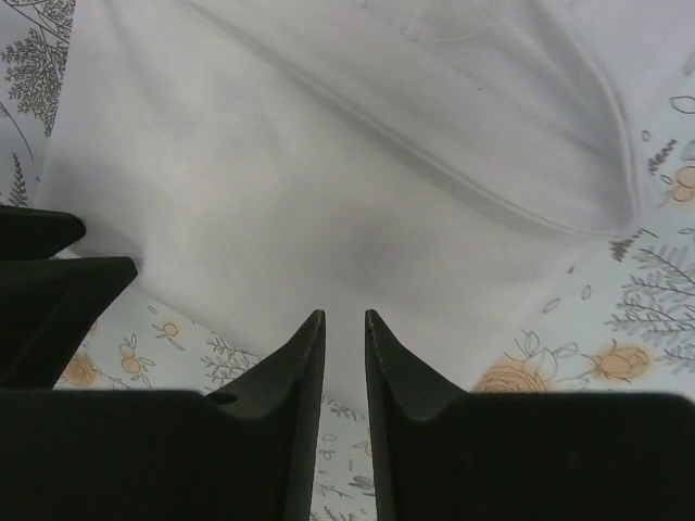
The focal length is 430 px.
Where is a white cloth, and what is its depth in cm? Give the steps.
Position in the image: (288, 160)
Opposite edges: (39, 204), (653, 204)
Span in pixels = 653 - 39 = 614 px
Real span ≈ 28.9 cm
Depth = focal length × real span / span in pixels = 430 × 28.9 / 614 = 20.2 cm
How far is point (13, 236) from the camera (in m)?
0.172
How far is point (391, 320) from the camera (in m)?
0.207
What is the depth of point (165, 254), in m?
0.215
